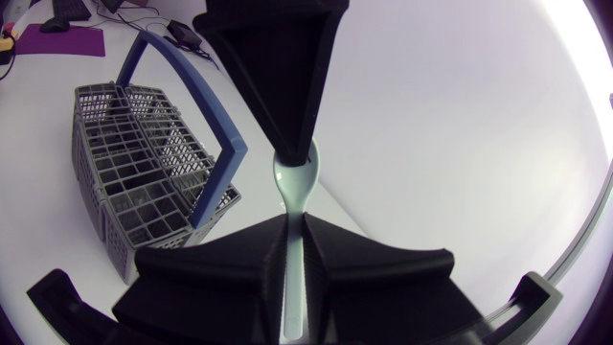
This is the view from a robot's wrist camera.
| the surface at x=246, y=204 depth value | 424 millimetres. |
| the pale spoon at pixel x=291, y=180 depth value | 108 millimetres. |
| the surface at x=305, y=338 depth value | 256 millimetres. |
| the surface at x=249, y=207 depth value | 422 millimetres. |
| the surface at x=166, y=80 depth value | 529 millimetres. |
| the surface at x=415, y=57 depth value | 572 millimetres. |
